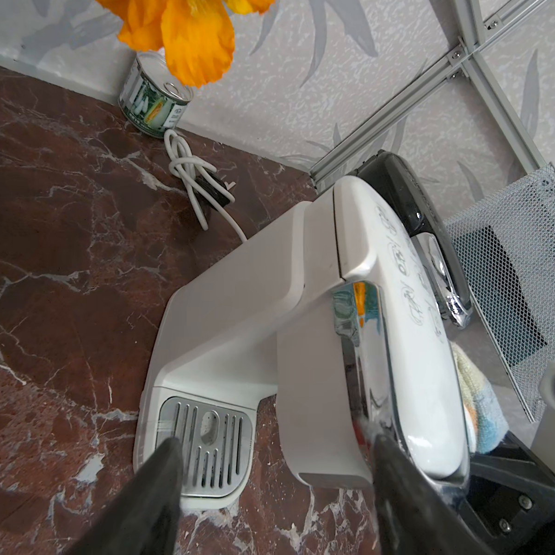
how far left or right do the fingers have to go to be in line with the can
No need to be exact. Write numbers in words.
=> left by fifteen centimetres
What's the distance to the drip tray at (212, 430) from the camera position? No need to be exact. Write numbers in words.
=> thirty centimetres
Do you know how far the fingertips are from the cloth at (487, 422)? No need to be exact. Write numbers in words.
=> nineteen centimetres
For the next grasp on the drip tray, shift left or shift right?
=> left
